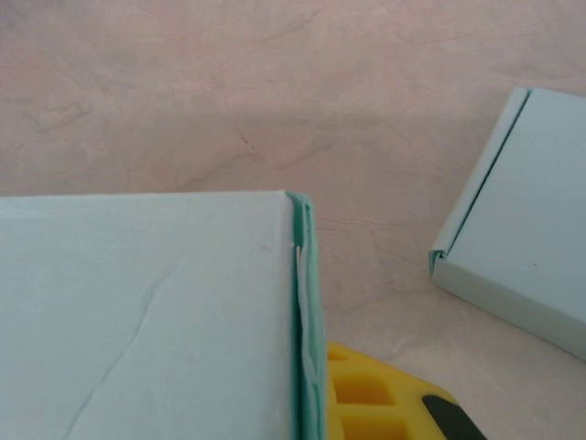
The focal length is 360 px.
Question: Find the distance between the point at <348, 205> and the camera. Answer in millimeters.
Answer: Close to 231 mm.

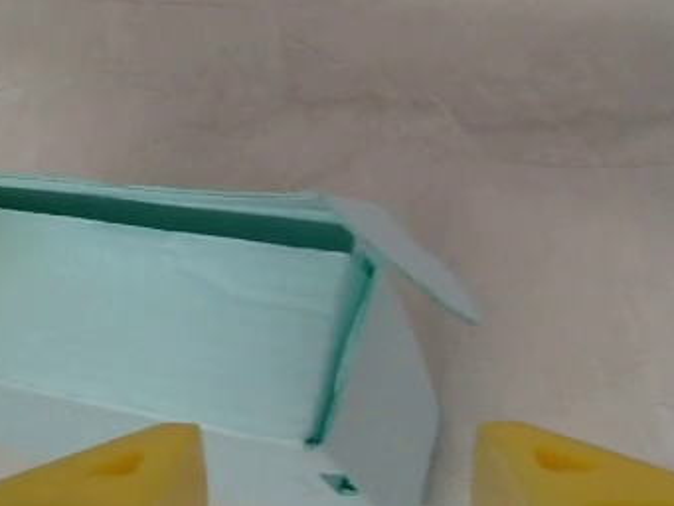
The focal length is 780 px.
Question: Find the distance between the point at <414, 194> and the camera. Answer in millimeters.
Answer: Close to 259 mm.

